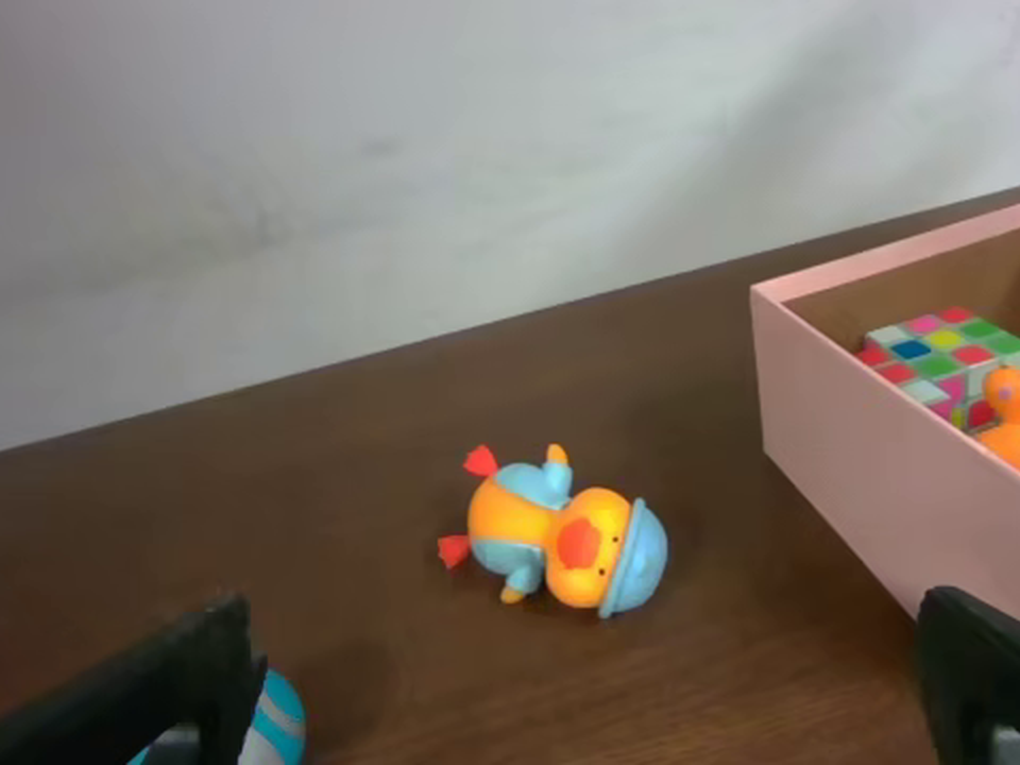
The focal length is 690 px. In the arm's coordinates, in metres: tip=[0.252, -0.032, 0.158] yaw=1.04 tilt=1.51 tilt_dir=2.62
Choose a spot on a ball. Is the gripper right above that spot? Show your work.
Ball: pixel (281, 719)
Spot straight below the gripper: below the picture
Error right in the picture ≈ -0.145 m
Error up in the picture ≈ 0.096 m
Picture right, in the arm's axes = (cos(yaw), sin(yaw)) = (cos(1.04), sin(1.04)) = (0.506, 0.862)
Picture up, in the arm's axes = (-sin(yaw), cos(yaw)) = (-0.862, 0.506)
Move = error right * picture right + error up * picture up = -0.145 * (0.506, 0.862) + 0.096 * (-0.862, 0.506) = (-0.156, -0.076) m
Goal = tip + move = (0.252, -0.032) + (-0.156, -0.076) = (0.096, -0.108) m
Length of the move = sqrt((-0.156)^2 + (-0.076)^2) = 0.174 m
Lined up (within 0.02 m)? 0.174 >= 0.02, so no
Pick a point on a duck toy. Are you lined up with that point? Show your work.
Duck toy: pixel (557, 540)
Spot straight below the gripper: below the picture
Error right in the picture ≈ -0.040 m
Error up in the picture ≈ 0.161 m
Picture right, in the arm's axes = (cos(yaw), sin(yaw)) = (cos(1.04), sin(1.04)) = (0.506, 0.862)
Picture up, in the arm's axes = (-sin(yaw), cos(yaw)) = (-0.862, 0.506)
Move = error right * picture right + error up * picture up = -0.040 * (0.506, 0.862) + 0.161 * (-0.862, 0.506) = (-0.159, 0.047) m
Goal = tip + move = (0.252, -0.032) + (-0.159, 0.047) = (0.093, 0.015) m
Length of the move = sqrt((-0.159)^2 + 0.047^2) = 0.166 m
Lined up (within 0.02 m)? 0.166 >= 0.02, so no
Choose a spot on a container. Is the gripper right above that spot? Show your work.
Container: pixel (931, 530)
Spot straight below the gripper: below the picture
Error right in the picture ≈ 0.102 m
Error up in the picture ≈ 0.124 m
Picture right, in the arm's axes = (cos(yaw), sin(yaw)) = (cos(1.04), sin(1.04)) = (0.506, 0.862)
Picture up, in the arm's axes = (-sin(yaw), cos(yaw)) = (-0.862, 0.506)
Move = error right * picture right + error up * picture up = 0.102 * (0.506, 0.862) + 0.124 * (-0.862, 0.506) = (-0.055, 0.151) m
Goal = tip + move = (0.252, -0.032) + (-0.055, 0.151) = (0.197, 0.119) m
Length of the move = sqrt((-0.055)^2 + 0.151^2) = 0.161 m
Lined up (within 0.02 m)? 0.161 >= 0.02, so no
